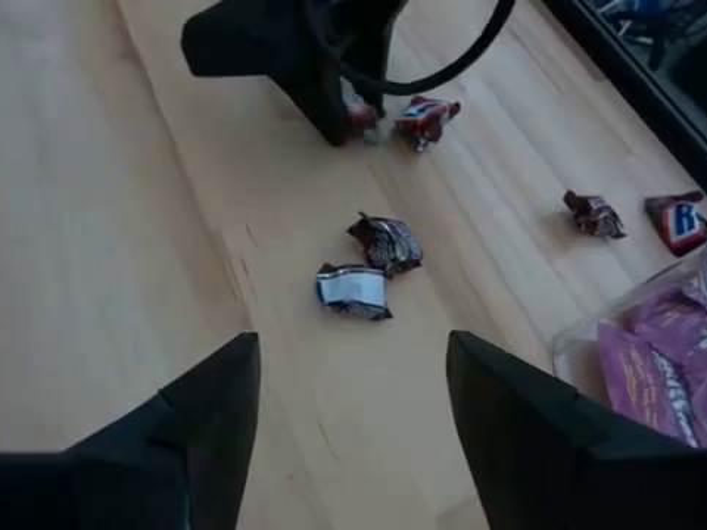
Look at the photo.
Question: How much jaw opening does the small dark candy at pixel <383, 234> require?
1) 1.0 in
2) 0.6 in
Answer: 1) 1.0 in

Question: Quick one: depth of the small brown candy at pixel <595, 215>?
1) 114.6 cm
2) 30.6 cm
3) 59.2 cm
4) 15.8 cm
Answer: 2) 30.6 cm

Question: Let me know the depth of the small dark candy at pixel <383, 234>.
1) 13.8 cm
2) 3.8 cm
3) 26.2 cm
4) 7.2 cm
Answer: 3) 26.2 cm

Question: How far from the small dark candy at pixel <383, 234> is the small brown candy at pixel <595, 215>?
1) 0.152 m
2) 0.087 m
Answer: 1) 0.152 m

